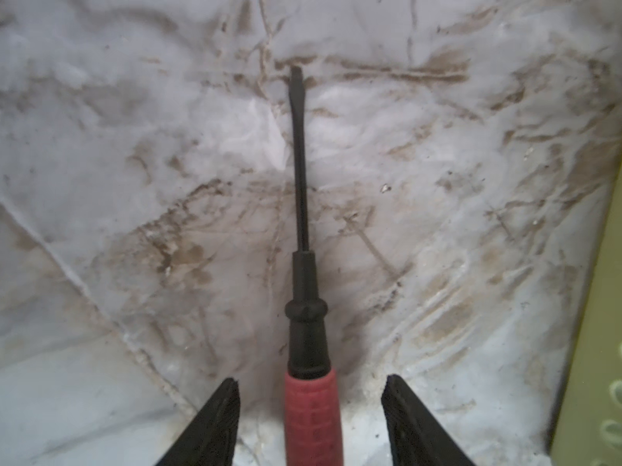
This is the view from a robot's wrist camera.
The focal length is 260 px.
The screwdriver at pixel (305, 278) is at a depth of 0.095 m.
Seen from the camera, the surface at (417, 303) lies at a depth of 0.107 m.
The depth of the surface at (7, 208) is 0.095 m.
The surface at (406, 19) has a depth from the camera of 0.100 m.
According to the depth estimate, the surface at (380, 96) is 0.101 m from the camera.
